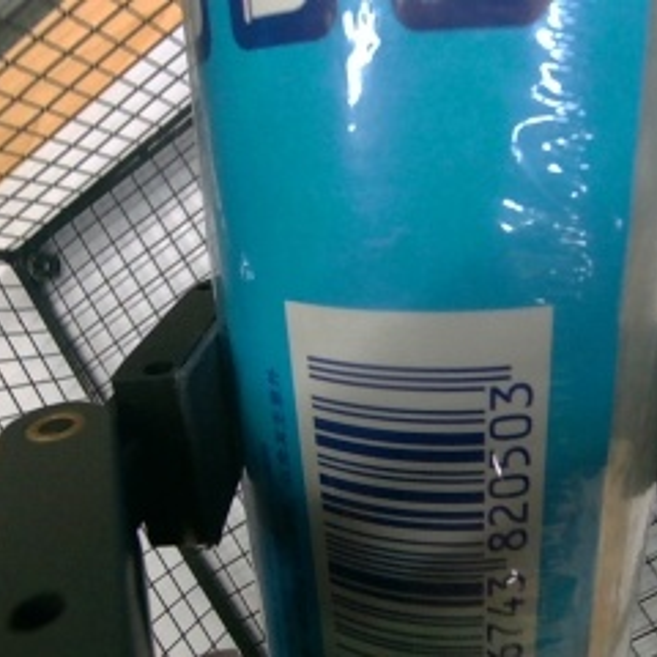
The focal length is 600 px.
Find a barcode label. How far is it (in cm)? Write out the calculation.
Pixel: (420, 453)
Edge pixels: (305, 479), (543, 479)
Size in pixels = 543 - 305 = 238 px
Actual size ~ 2.9 cm
Depth = focal length * actual size / size in pixels = 600 * 2.9 / 238 = 7.3 cm
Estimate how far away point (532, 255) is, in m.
0.063
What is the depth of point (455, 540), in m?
0.072
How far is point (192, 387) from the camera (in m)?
0.076
